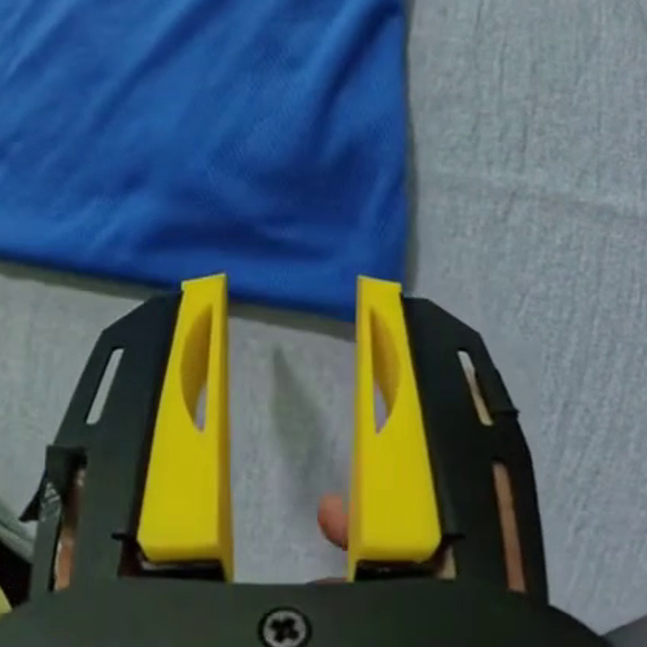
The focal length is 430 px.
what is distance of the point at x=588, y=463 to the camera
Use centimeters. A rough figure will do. Roughly 24 cm from the viewpoint.
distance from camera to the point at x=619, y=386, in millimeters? It's about 235 mm away.
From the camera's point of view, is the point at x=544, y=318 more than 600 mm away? no
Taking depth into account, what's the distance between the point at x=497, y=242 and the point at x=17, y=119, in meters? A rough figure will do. Just about 0.40 m.
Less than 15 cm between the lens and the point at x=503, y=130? no
